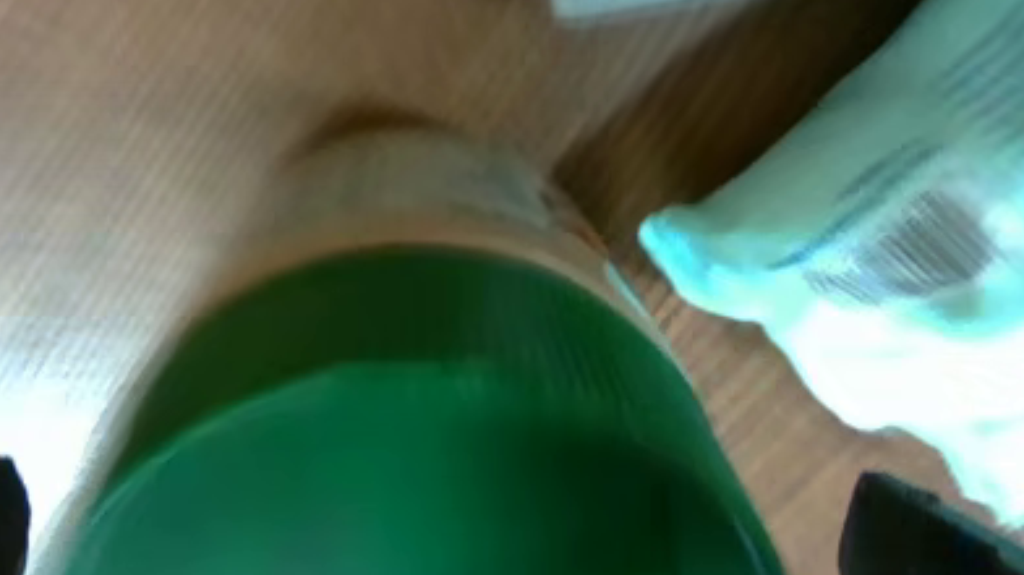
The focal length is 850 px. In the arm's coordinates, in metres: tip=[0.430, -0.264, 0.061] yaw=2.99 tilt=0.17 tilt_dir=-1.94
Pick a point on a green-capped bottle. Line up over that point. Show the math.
Green-capped bottle: at (416, 476)
Where the gripper would land: (422, 304)
Gap right in the image ≈ -0.002 m
Gap up in the image ≈ 0.020 m, after correcting for the viewing angle (in raw pixels, the point is below the landing spot)
Image right, in the arm's axes = (cos(yaw), sin(yaw)) = (cos(2.99), sin(2.99)) = (-0.989, 0.151)
Image up, in the arm's axes = (-sin(yaw), cos(yaw)) = (-0.151, -0.989)
Move = gap right × image right + gap up × image up = -0.002 × (-0.989, 0.151) + 0.020 × (-0.151, -0.989) = (-0.001, -0.020) m
Goal = tip + move = (0.430, -0.264) + (-0.001, -0.020) = (0.429, -0.284) m
Distance to move = √((-0.001)² + (-0.020)²) = 0.02002 m
Already lined up (within 0.02 m)? 0.02002 ≥ 0.02, so no
